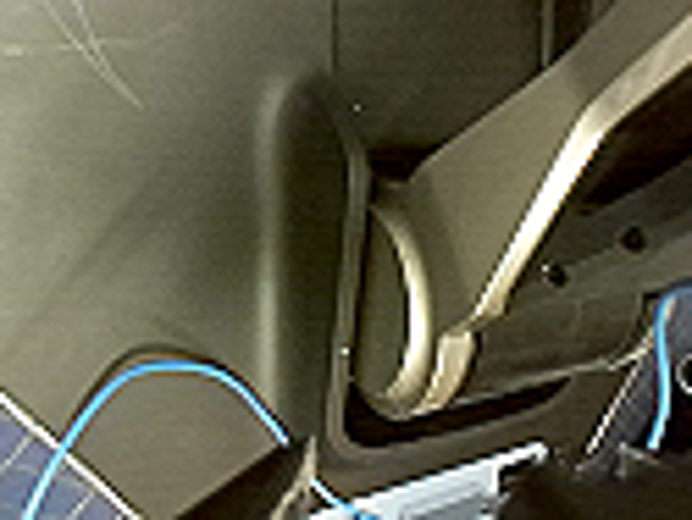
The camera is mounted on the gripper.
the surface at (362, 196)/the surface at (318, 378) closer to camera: The surface at (362, 196)
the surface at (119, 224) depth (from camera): 9 in
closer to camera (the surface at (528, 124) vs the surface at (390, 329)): The surface at (528, 124)
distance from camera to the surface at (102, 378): 10 in
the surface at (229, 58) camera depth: 9 in
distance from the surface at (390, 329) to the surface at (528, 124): 4 in
